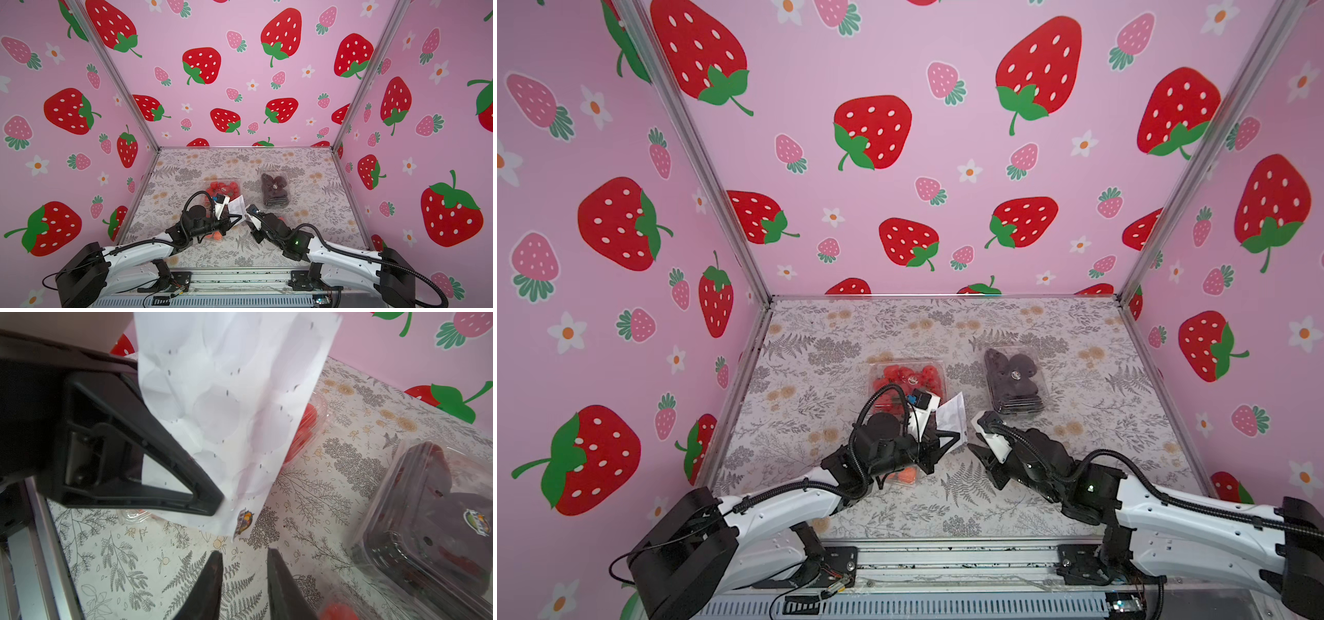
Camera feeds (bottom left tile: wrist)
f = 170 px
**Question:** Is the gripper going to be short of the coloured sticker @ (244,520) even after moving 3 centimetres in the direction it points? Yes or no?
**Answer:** no

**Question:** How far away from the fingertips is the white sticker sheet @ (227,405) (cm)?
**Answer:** 7.7 centimetres

